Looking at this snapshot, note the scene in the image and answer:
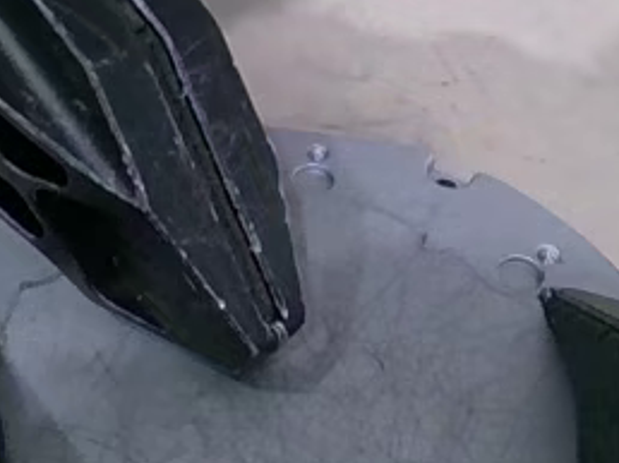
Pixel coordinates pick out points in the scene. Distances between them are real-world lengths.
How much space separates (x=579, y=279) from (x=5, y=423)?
6.4cm

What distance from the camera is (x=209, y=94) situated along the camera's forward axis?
102 millimetres

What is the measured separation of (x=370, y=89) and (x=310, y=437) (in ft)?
0.321

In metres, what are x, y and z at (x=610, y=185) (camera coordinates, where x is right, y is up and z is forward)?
(0.051, 0.008, 0.169)

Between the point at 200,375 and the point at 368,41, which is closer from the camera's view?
the point at 200,375

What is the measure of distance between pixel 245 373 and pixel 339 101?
8.9 centimetres

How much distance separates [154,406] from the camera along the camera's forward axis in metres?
0.093

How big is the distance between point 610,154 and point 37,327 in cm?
11.4

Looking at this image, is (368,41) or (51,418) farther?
(368,41)

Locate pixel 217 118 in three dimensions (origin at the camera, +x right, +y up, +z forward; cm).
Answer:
(-1.0, 1.2, 10.1)

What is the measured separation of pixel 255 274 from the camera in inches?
3.83

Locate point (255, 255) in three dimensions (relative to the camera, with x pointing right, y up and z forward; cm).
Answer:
(-0.6, -0.3, 9.8)

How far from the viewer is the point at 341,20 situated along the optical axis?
190 millimetres

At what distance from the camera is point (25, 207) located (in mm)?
100

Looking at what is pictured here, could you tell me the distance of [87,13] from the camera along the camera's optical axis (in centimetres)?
8.9

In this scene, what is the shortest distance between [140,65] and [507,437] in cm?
5.2

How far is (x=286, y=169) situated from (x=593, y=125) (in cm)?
8.7

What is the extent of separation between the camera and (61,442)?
9.1cm

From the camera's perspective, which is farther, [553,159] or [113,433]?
[553,159]

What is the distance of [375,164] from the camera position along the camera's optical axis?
0.373 feet

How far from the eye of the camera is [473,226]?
0.111m
